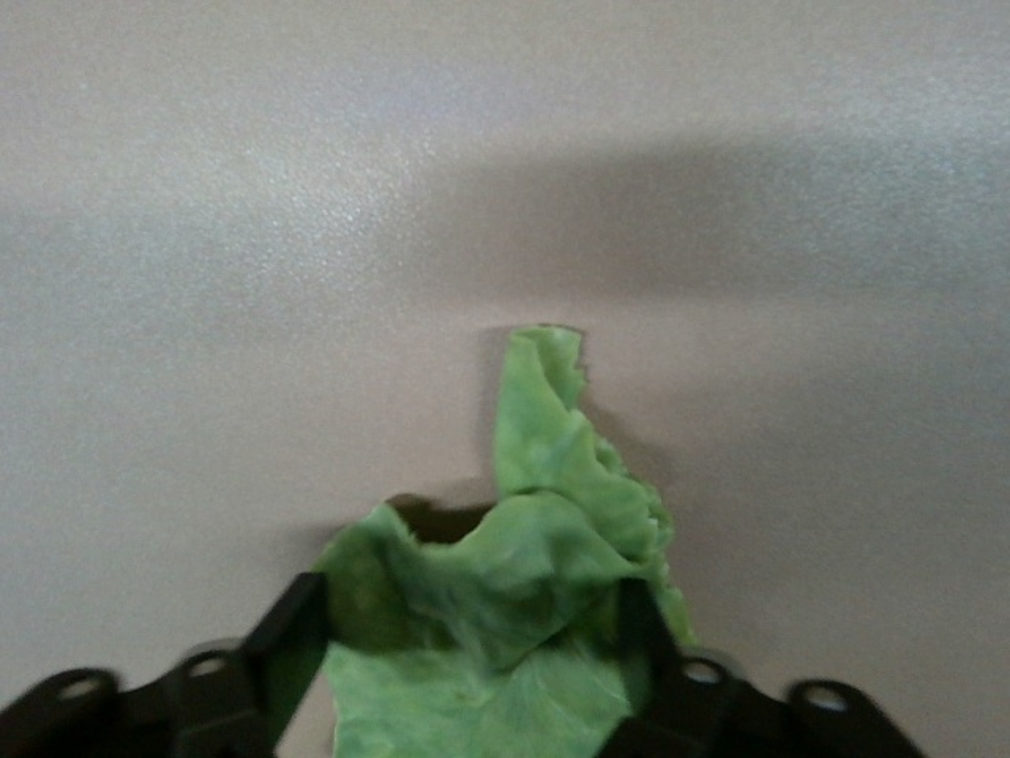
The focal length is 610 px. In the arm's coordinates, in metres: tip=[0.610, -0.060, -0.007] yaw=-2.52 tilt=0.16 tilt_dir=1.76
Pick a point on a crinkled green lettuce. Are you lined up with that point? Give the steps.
Crinkled green lettuce: at (471, 648)
Going straight down, the gripper lands at: (471, 617)
Error right in the picture ~ 0.003 m
Error up in the picture ~ 0.002 m
Picture right, in the arm's axes = (cos(yaw), sin(yaw)) = (cos(-2.52), sin(-2.52)) = (-0.813, -0.582)
Picture up, in the arm's axes = (-sin(yaw), cos(yaw)) = (0.582, -0.813)
Move = error right * picture right + error up * picture up = 0.003 * (-0.813, -0.582) + 0.002 * (0.582, -0.813) = (-0.001, -0.003) m
Target = tip + move = (0.610, -0.060) + (-0.001, -0.003) = (0.609, -0.063) m
Distance to move = sqrt((-0.001)**2 + (-0.003)**2) = 0.003 m
Lined up (within 0.02 m)? 0.003 < 0.02, so yes
